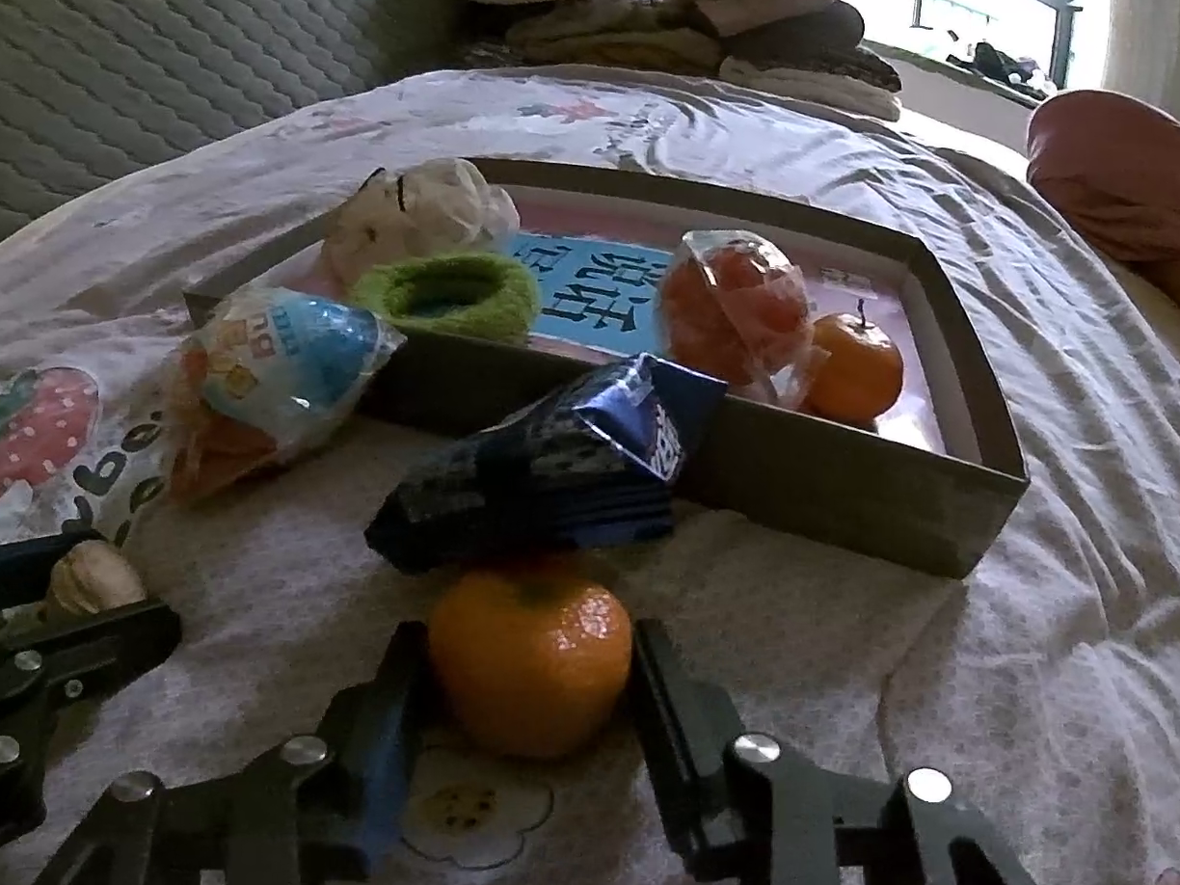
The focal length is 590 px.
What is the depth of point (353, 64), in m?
0.886
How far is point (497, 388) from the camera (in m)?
0.165
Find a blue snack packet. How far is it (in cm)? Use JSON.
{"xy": [584, 469], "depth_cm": 10.0}
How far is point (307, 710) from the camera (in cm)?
11.8
